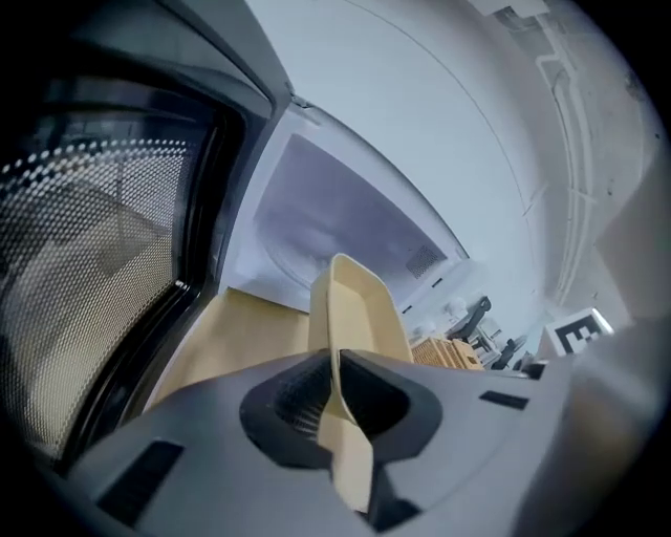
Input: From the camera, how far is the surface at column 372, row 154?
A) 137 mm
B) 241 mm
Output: A)
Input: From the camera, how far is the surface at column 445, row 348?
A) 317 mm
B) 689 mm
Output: A)
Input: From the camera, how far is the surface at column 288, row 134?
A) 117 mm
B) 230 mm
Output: A)
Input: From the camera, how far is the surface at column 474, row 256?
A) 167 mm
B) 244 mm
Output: B)
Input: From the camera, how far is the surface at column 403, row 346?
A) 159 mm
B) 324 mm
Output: A)
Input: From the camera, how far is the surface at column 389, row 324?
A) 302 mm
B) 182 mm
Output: B)
